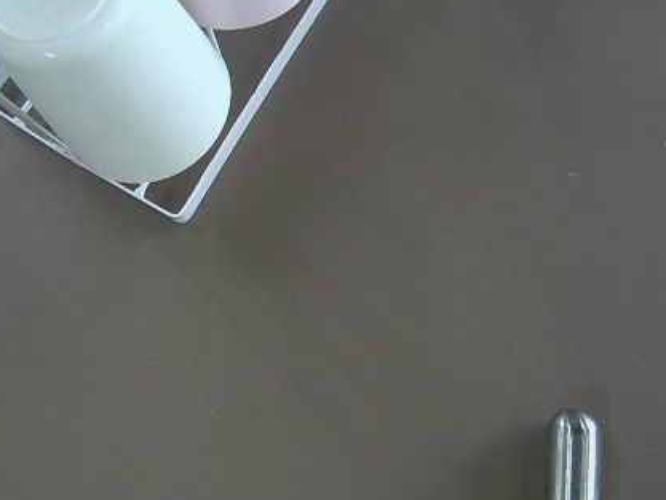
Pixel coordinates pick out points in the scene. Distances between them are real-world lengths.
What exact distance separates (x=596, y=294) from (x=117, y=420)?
0.25m

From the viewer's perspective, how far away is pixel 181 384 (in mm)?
375

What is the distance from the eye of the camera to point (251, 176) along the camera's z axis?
15.48 inches

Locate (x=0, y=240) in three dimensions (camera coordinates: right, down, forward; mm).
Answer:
(-175, -5, 394)

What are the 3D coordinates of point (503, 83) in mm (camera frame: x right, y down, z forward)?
(90, -88, 395)

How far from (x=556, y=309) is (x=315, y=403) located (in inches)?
5.11

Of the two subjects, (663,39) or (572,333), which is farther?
(663,39)

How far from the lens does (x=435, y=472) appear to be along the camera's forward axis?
360mm

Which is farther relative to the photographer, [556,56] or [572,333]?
[556,56]

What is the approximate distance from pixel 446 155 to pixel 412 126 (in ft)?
0.08

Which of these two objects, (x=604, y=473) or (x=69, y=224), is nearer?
(x=604, y=473)

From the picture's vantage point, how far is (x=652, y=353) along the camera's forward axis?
14.37 inches

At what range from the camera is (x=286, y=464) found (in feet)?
1.20

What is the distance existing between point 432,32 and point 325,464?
233mm

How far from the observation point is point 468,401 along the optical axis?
1.199 feet

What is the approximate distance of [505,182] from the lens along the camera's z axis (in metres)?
0.39

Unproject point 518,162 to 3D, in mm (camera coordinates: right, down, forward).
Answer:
(96, -46, 387)

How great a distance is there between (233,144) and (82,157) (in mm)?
109

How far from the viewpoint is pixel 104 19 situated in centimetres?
23.6

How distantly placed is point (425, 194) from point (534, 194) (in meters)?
0.06

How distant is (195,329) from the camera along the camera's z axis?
0.38 meters
